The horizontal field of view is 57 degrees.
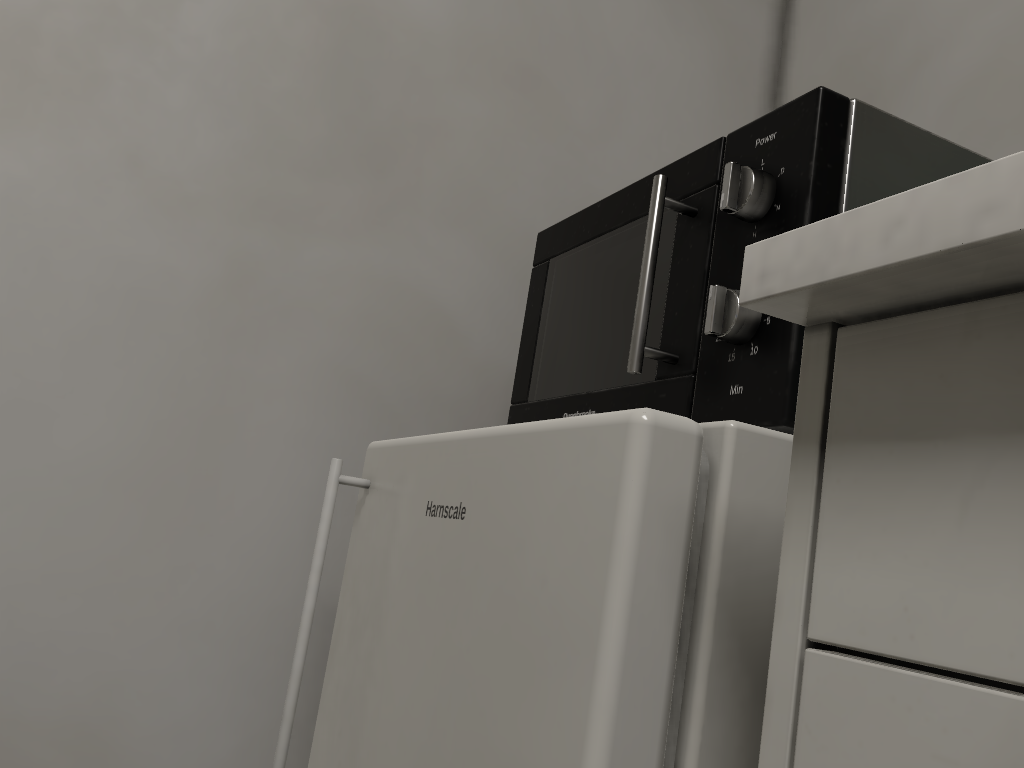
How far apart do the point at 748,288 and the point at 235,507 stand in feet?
2.663

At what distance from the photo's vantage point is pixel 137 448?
105.8 cm

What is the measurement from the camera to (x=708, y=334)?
688 millimetres

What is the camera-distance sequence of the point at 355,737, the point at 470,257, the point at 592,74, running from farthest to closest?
the point at 592,74
the point at 470,257
the point at 355,737

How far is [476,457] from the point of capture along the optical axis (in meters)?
0.738

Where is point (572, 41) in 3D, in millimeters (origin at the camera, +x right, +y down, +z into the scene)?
(87, -494, 1357)

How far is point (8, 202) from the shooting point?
1.025 m

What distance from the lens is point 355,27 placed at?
47.87 inches

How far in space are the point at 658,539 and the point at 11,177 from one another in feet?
2.824

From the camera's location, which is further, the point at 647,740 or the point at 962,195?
the point at 647,740

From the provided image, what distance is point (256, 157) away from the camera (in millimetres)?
1145

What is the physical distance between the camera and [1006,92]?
3.619ft

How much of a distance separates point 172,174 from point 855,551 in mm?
944

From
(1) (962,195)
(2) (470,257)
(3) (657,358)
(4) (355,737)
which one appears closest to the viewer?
(1) (962,195)

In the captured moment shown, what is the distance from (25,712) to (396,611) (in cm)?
46.3

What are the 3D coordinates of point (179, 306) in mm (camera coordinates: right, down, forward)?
(-386, -90, 1091)

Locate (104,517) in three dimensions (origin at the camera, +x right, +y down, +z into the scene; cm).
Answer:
(-44.9, 14.7, 103.7)

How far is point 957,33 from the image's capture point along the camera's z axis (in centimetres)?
119.2

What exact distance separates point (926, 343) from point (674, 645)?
0.769 ft

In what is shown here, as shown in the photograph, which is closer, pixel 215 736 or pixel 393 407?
pixel 215 736

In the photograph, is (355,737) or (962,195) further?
(355,737)

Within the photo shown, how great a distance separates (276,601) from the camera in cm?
110.7

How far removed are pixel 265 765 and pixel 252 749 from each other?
25 mm
